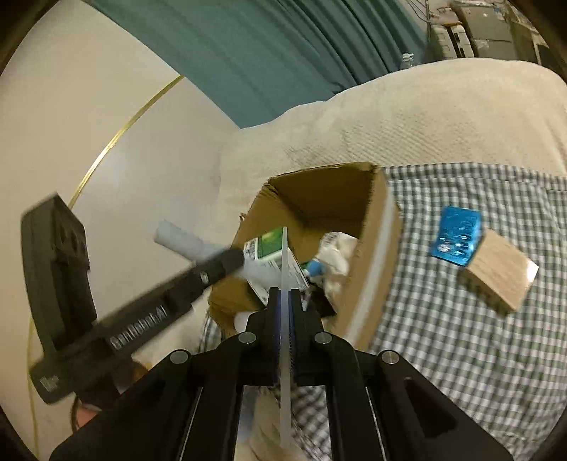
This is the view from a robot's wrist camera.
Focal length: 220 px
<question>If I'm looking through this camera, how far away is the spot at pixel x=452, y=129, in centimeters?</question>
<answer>Around 29.5 centimeters.</answer>
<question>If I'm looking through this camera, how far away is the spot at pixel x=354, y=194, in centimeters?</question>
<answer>Around 31.5 centimeters.</answer>
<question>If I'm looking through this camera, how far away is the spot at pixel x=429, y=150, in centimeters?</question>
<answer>Around 33.6 centimeters.</answer>
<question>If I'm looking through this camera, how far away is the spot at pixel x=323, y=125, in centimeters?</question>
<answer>Around 58.0 centimeters.</answer>
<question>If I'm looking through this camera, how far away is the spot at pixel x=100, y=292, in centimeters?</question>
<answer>Around 60.5 centimeters.</answer>
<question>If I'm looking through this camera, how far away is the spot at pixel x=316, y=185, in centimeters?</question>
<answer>Around 34.2 centimeters.</answer>
